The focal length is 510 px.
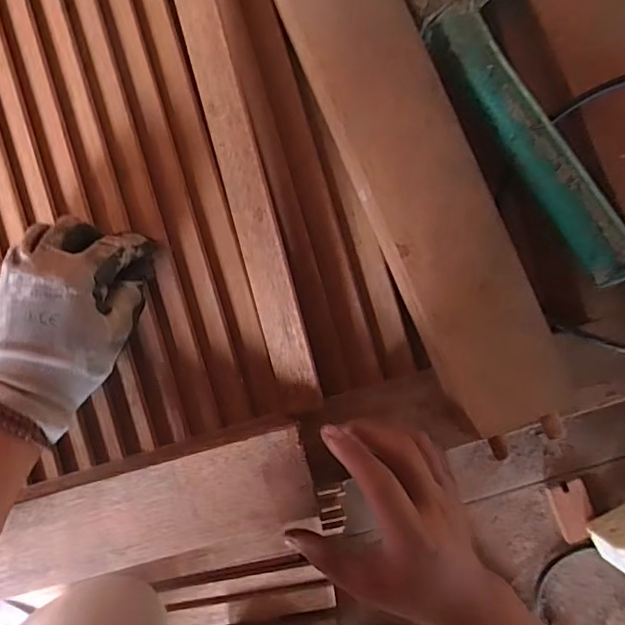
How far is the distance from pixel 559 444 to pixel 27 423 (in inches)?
20.72

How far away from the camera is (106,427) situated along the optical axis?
371 millimetres

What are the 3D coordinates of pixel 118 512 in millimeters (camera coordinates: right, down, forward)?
(-130, 135, 322)

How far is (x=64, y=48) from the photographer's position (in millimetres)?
380

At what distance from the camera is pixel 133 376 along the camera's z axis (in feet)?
1.230

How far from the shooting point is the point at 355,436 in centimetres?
34.1

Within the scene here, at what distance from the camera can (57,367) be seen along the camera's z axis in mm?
291

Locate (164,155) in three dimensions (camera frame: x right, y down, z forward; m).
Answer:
(-0.114, -0.119, 0.384)

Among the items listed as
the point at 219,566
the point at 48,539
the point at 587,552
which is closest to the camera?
the point at 48,539

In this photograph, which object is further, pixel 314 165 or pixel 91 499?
pixel 314 165

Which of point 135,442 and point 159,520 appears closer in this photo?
point 159,520

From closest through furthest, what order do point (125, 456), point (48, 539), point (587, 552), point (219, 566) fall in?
point (48, 539) → point (125, 456) → point (219, 566) → point (587, 552)

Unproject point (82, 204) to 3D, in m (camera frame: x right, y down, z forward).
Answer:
(-0.176, -0.083, 0.375)

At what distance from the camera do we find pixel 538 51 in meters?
0.394

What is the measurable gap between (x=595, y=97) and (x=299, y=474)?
32.0 centimetres

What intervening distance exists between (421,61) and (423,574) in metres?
0.328

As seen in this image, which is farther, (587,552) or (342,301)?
(587,552)

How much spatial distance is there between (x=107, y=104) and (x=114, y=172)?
5.3cm

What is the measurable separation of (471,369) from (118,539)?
0.261 m

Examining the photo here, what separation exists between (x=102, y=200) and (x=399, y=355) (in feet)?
0.837

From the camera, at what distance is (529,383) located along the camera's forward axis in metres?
0.361

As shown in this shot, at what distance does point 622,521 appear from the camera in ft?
1.789

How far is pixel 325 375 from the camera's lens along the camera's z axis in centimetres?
39.3
